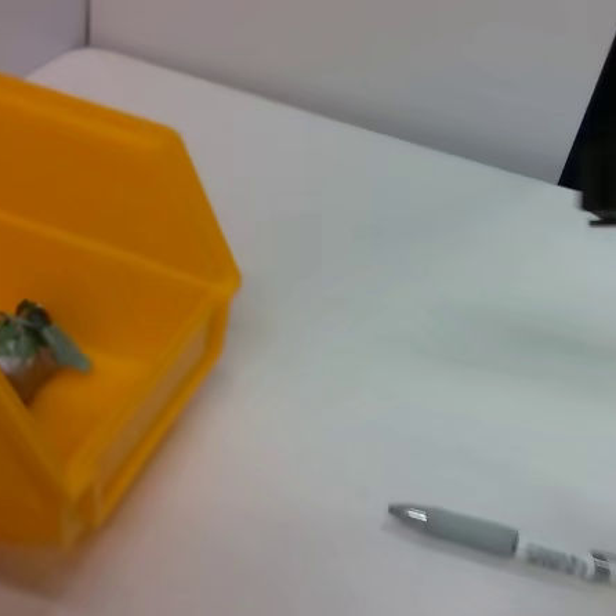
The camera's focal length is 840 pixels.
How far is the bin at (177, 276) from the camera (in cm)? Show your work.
Actual size: about 16.4 cm
Opposite edges: (104, 107), (104, 522)
Size in pixels = 522 - 107 = 415 px
Distance = focal length * actual size / size in pixels = 840 * 16.4 / 415 = 33.2 cm
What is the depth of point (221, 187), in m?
0.556
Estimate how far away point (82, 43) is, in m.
0.683
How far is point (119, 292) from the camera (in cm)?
38.0
